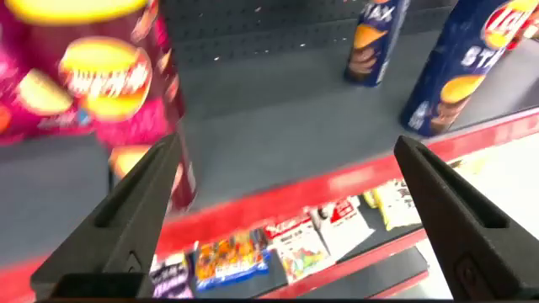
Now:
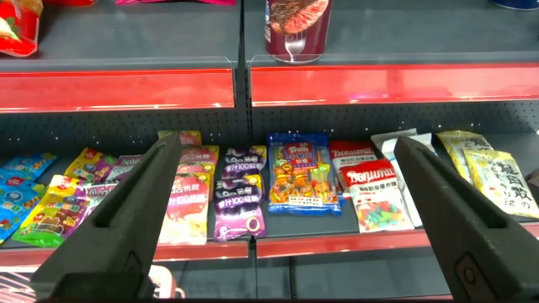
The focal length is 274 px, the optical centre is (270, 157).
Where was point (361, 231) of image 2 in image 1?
[290, 281]
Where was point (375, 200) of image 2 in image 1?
[296, 248]
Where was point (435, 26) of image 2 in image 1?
[298, 130]
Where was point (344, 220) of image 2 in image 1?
[273, 275]
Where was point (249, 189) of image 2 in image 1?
[174, 270]
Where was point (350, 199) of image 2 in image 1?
[275, 251]
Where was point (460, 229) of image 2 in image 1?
on the gripper
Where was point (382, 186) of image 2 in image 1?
[300, 231]
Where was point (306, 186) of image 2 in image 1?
[230, 251]
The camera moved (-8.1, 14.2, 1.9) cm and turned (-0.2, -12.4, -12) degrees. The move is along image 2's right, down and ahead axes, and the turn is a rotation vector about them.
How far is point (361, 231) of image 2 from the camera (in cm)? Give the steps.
Same point in image 1: (290, 281)
Lens distortion: small
Without the rotation = (290, 281) rotated by (0.2, 12.4, 12) degrees = (324, 291)
Shift in y = 291 − 231 = 60 px
Pixels from centre = 291 − 157 = 134 px
Depth = (focal length × move down − pixels from centre × move ahead) ÷ shift = (274 × 14.2 − 134 × 1.9) ÷ 60 = (3890.8 − 254.6) ÷ 60 = 3636.2 ÷ 60 = 60.6 cm
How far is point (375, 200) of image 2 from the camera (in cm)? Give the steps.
Same point in image 1: (296, 248)
Lens distortion: small
Without the rotation = (296, 248) rotated by (0.2, 12.4, 12) degrees = (337, 260)
Shift in y = 260 − 200 = 60 px
Pixels from centre = 260 − 157 = 103 px
Depth = (focal length × move down − pixels from centre × move ahead) ÷ shift = (274 × 14.2 − 103 × 1.9) ÷ 60 = (3890.8 − 195.7) ÷ 60 = 3695.1 ÷ 60 = 61.6 cm
